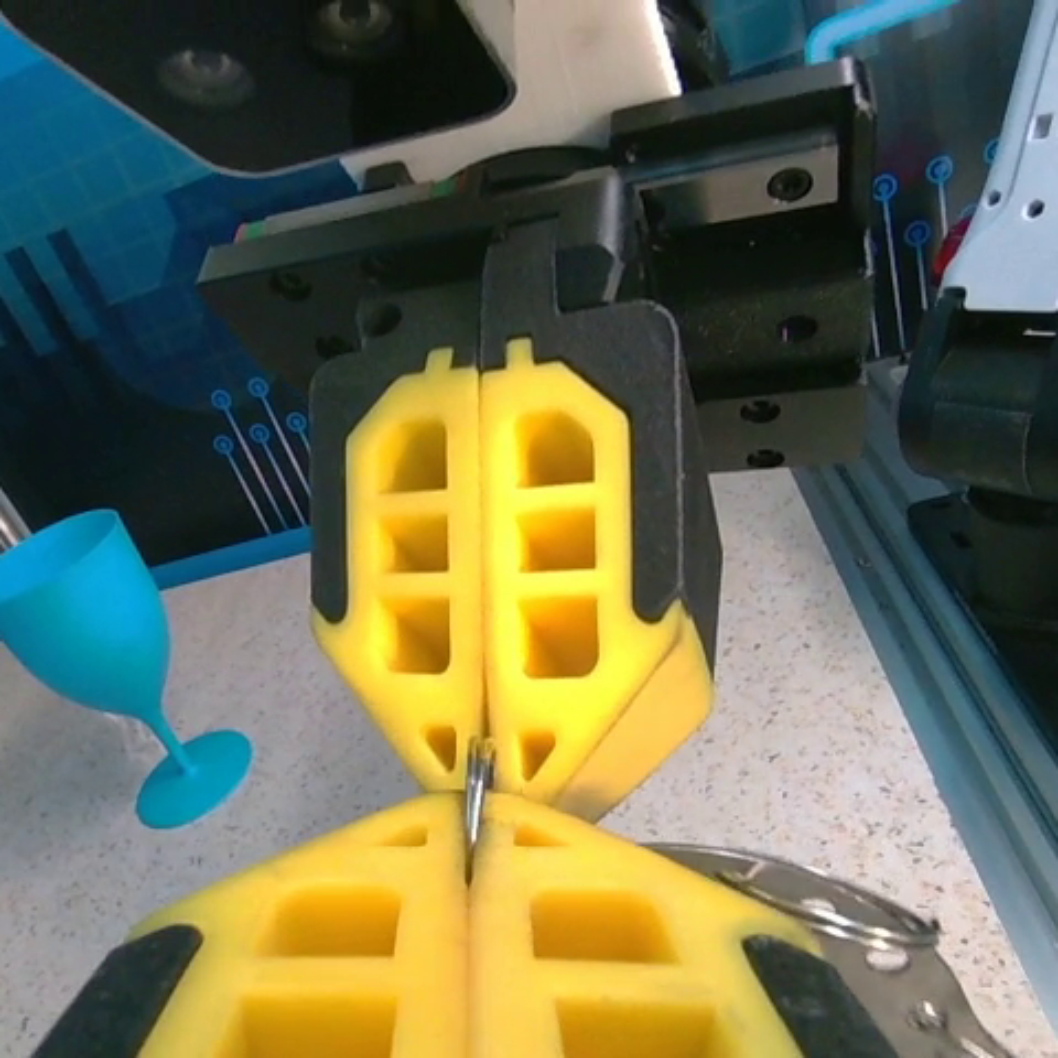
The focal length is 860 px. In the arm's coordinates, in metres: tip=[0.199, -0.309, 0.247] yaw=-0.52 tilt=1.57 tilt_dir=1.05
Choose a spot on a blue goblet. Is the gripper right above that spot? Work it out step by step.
Blue goblet: at (69, 600)
Going straight down, the gripper lands: below the picture
Offset right in the picture ≈ -0.232 m
Offset up in the picture ≈ 0.277 m
Picture right, in the arm's axes = (cos(yaw), sin(yaw)) = (cos(-0.52), sin(-0.52)) = (0.868, -0.497)
Picture up, in the arm's axes = (-sin(yaw), cos(yaw)) = (0.497, 0.868)
Move = offset right × picture right + offset up × picture up = -0.232 × (0.868, -0.497) + 0.277 × (0.497, 0.868) = (-0.064, 0.356) m
Goal = tip + move = (0.199, -0.309) + (-0.064, 0.356) = (0.135, 0.047) m
Distance to move = √((-0.064)² + 0.356²) = 0.362 m
Lined up (within 0.02 m)? 0.362 ≥ 0.02, so no
